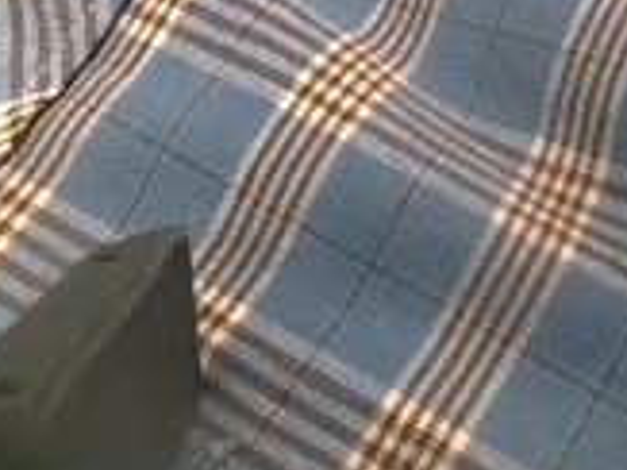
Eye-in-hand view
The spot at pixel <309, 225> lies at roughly 4.5 in from the camera.
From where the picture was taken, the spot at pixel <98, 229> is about 4.7 in away.
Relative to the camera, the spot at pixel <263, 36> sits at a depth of 5.1 in.
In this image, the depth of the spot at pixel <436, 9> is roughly 5.3 in.
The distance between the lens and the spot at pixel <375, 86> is 4.9 in.
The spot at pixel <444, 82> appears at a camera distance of 5.1 in.
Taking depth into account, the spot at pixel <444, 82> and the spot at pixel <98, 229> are 2.2 in apart.
